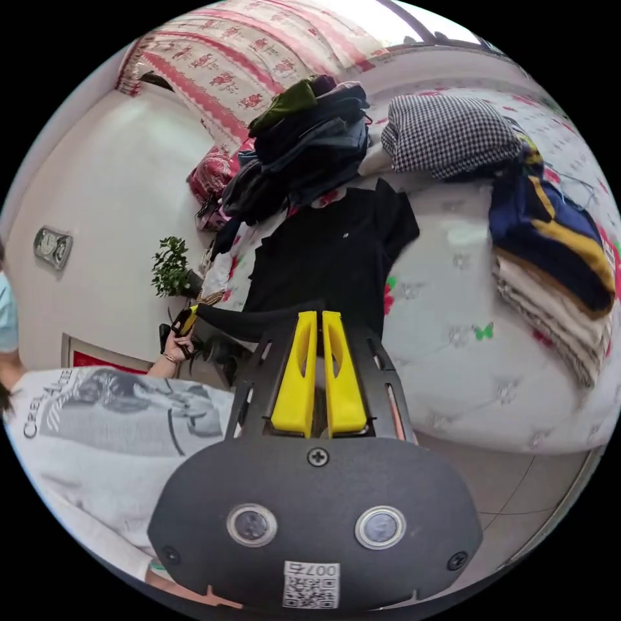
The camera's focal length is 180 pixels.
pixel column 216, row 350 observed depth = 137.1cm
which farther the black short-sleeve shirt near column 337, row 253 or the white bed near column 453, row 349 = the black short-sleeve shirt
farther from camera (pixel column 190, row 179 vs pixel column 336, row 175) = pixel column 190, row 179
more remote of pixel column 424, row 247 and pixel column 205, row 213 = pixel column 205, row 213
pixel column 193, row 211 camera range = 127.0cm
